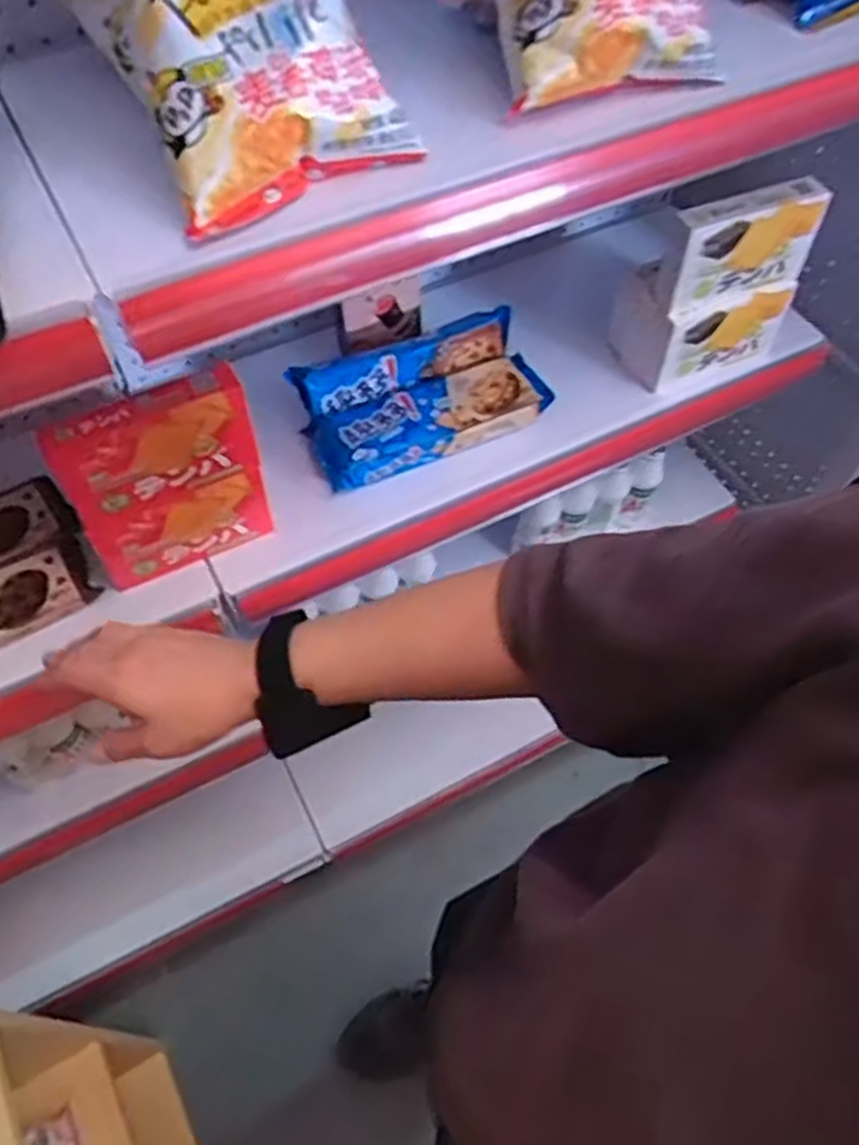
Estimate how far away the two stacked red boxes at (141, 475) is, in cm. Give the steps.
Edge pixels: (48, 471), (247, 400)
Actual size ~ 16.8 cm
Size in pixels = sqrt((247 - 48)**2 + (471 - 400)**2) = 211 px
Focal length ~ 840 px
Distance = focal length * actual size / size in pixels = 840 * 16.8 / 211 = 66.9 cm
